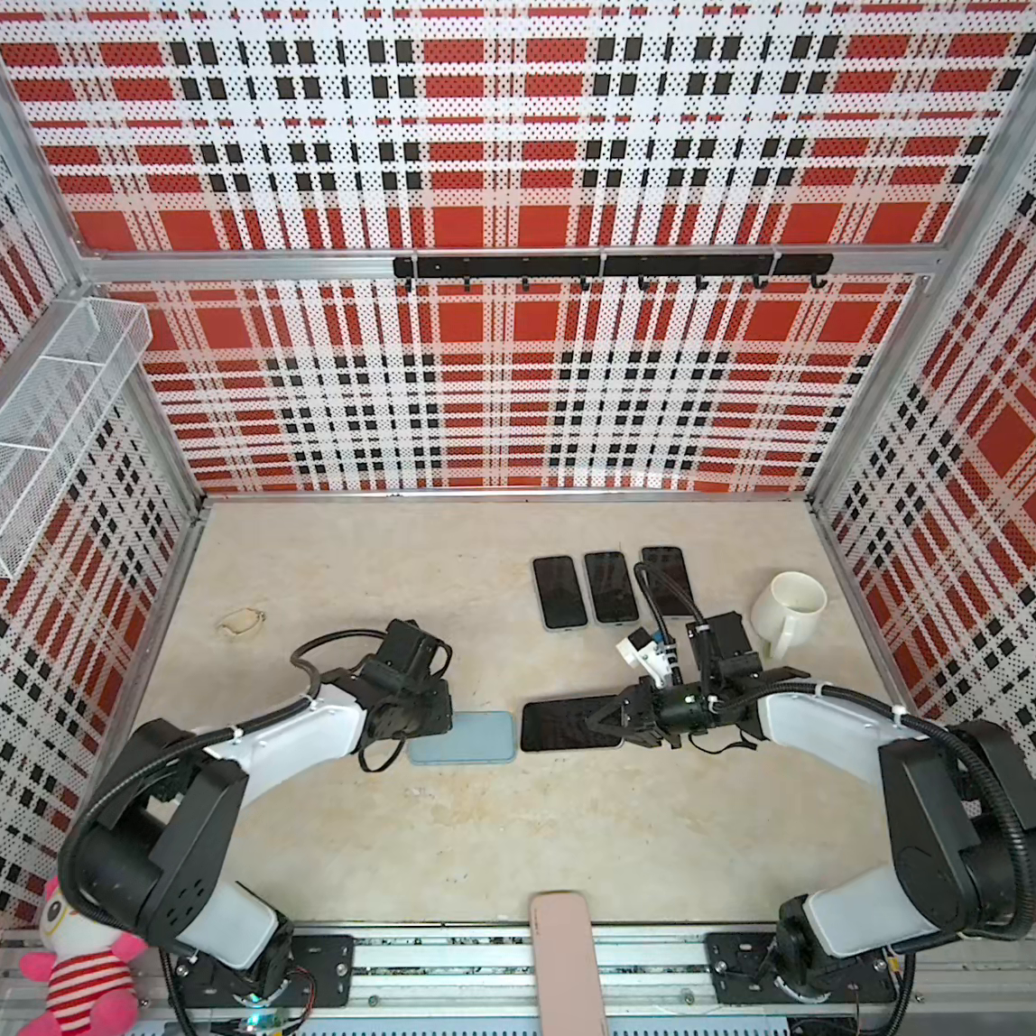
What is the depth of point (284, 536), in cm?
118.9
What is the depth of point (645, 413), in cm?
116.3
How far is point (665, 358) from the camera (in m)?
1.071
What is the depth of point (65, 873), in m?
0.436
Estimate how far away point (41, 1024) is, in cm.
67.6
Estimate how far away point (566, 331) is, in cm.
102.6
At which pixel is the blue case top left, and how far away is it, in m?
(562, 606), 1.071 m
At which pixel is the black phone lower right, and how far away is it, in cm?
(614, 600), 106.7 cm
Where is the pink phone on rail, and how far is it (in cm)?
(572, 1003), 71.1 cm
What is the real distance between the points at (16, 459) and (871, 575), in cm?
126.0
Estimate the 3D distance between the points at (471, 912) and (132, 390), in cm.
91.2
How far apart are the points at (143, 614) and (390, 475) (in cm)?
49.4
